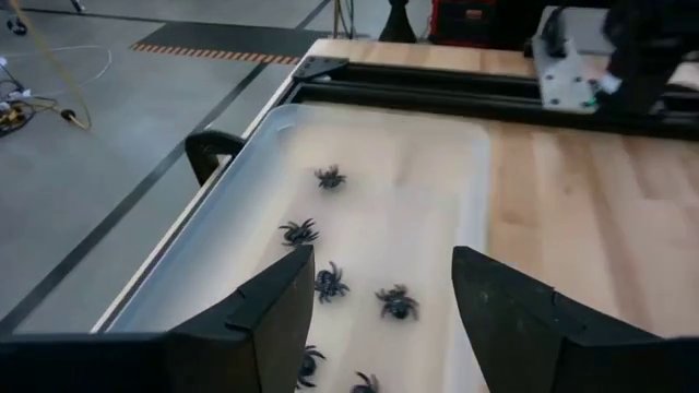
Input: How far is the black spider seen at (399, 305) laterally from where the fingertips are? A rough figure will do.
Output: 1 inch right
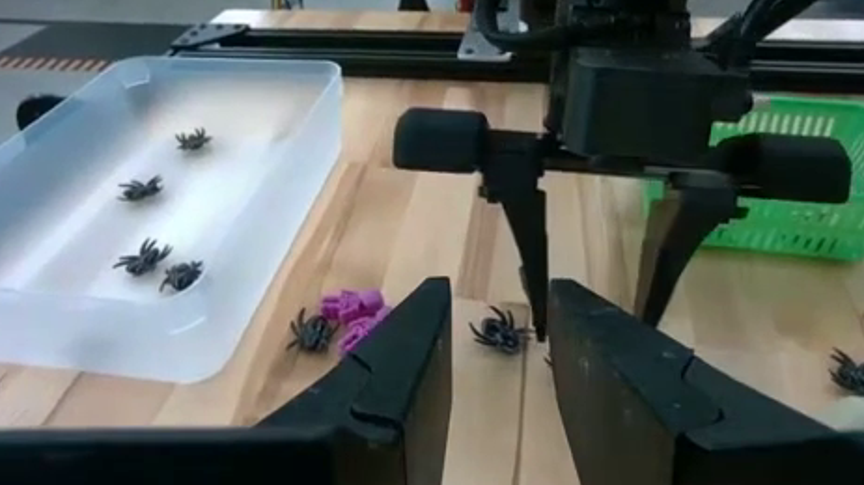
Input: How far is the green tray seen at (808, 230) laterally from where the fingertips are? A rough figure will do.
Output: 8 inches right
